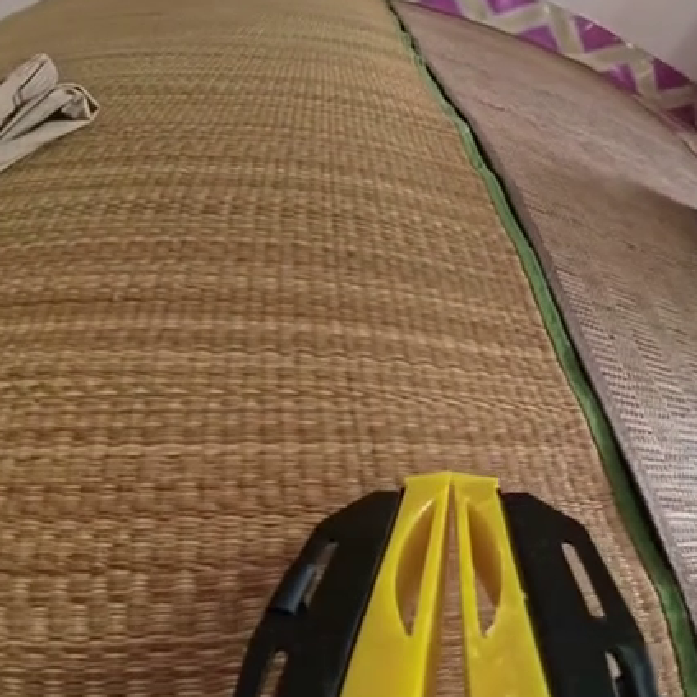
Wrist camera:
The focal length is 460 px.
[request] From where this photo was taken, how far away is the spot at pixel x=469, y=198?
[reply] 53.5 cm
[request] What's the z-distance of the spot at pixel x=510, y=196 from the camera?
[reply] 56.6 cm
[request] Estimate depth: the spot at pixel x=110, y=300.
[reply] 32.7 cm
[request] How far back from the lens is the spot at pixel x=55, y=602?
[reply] 19.2 cm
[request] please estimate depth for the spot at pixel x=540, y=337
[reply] 40.4 cm
